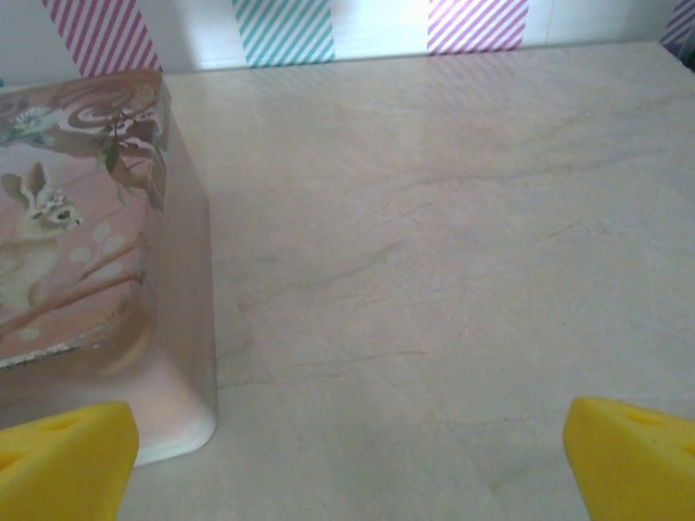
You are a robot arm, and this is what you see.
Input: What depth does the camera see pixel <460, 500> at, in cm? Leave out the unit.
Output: 15.1
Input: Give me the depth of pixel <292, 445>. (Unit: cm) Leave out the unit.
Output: 17.0
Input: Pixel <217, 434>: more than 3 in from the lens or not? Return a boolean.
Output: True
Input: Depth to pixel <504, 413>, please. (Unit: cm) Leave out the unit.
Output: 17.1
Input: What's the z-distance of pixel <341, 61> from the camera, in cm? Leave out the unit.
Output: 41.3
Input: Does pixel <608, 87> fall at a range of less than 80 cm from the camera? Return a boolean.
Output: True
